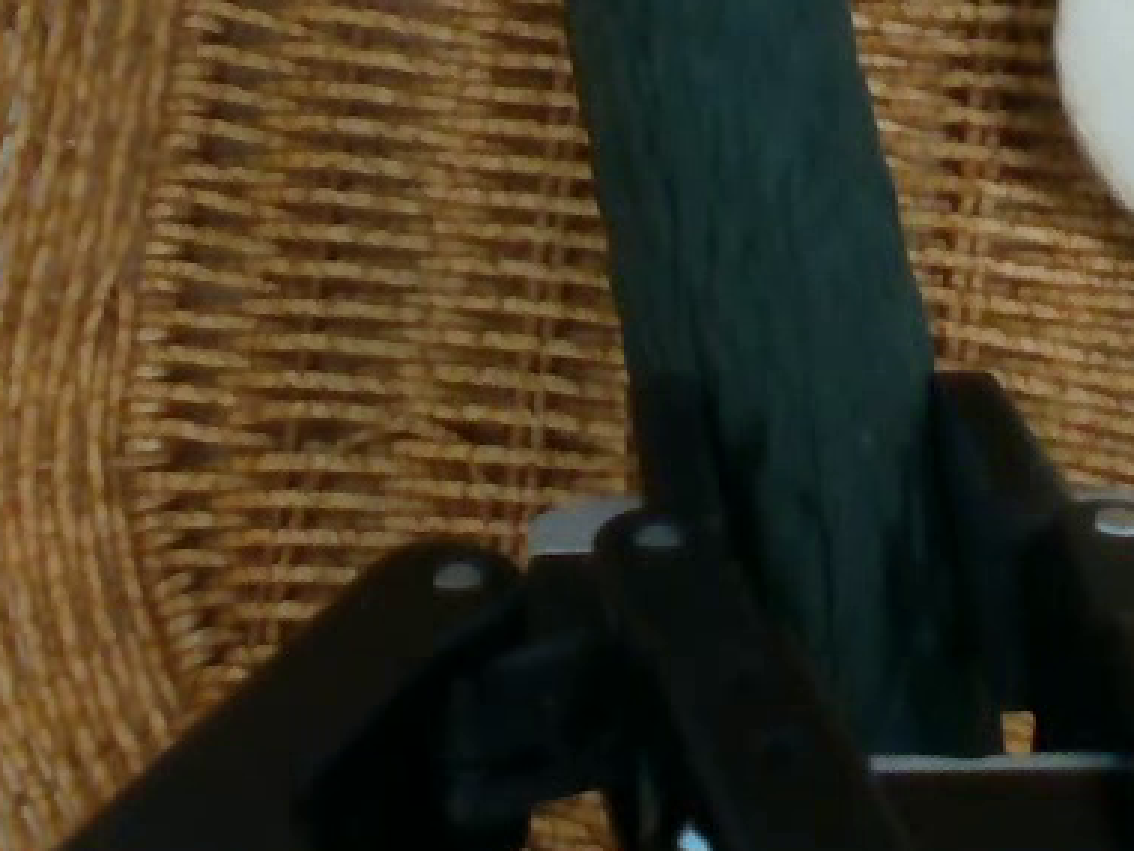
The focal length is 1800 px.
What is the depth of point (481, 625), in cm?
13.7
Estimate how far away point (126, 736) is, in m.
0.246
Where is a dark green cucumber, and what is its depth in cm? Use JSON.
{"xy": [723, 94], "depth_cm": 19.0}
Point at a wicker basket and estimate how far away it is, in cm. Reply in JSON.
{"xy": [19, 309], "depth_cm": 25.1}
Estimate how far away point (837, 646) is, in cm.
17.7
